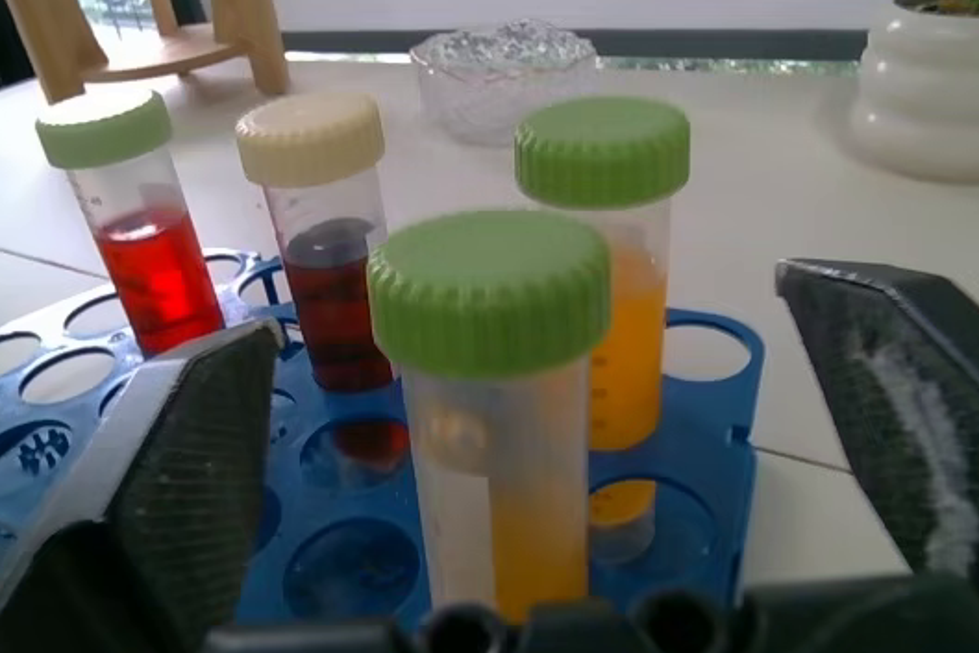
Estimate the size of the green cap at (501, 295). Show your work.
Physical size ~ 3.4 cm
Edges: (369, 295), (607, 295)
Size in pixels = 607 - 369 = 238 px
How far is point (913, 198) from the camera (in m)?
0.35
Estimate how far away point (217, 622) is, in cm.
7.3
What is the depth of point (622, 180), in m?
0.14
